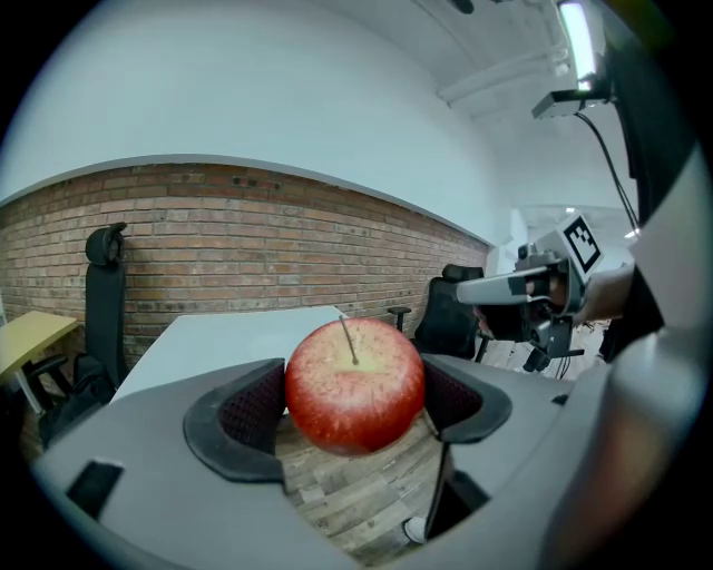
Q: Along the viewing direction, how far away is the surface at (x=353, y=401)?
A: 2.6 in.
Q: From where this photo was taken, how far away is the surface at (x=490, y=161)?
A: 72.1 in.
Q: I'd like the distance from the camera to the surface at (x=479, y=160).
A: 63.2 in.
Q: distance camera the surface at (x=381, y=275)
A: 44.6 in.
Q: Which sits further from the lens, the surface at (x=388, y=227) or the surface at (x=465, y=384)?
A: The surface at (x=388, y=227).
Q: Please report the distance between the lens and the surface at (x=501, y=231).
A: 95.7 in.
